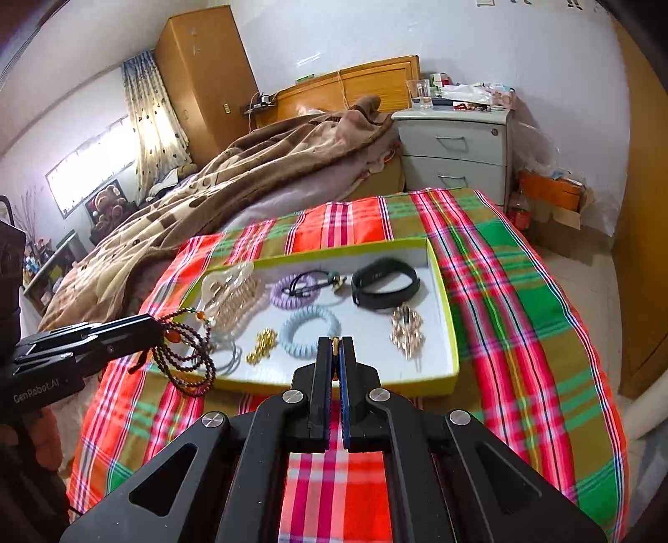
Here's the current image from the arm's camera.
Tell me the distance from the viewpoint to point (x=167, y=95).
162.8 cm.
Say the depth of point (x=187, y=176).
The depth is 201.4 cm.
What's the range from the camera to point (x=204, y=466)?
4.4 cm or so.
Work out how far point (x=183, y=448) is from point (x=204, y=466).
1.1 cm
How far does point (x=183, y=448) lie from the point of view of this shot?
Somewhere near 5.0 cm.
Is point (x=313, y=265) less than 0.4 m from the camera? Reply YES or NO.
YES
